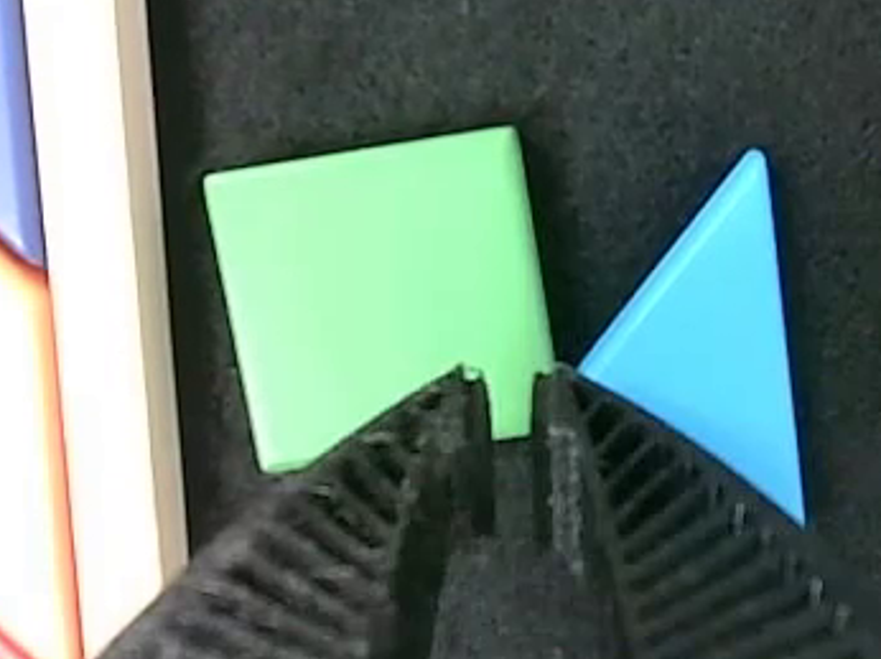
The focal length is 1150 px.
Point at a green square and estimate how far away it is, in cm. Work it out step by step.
Position in the image: (380, 270)
Edges: (233, 325), (538, 277)
Apparent span = √((538 − 233)² + (325 − 277)²) = 309 px
True span ≈ 3.6 cm
Distance from the camera = focal length × true span / apparent span = 1150 × 3.6 / 309 = 13.4 cm
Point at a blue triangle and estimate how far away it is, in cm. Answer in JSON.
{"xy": [691, 352], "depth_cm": 13.5}
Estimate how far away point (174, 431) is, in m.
0.145
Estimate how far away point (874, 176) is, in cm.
14.0
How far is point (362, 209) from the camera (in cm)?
13.4
